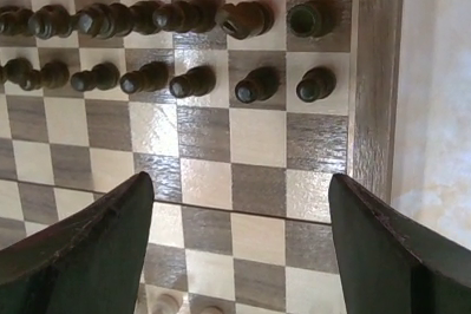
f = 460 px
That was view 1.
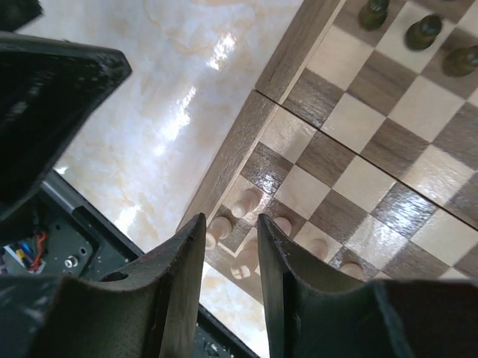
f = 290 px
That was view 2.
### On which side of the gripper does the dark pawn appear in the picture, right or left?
Right

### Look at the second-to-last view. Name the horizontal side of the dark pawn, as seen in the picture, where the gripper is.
Left

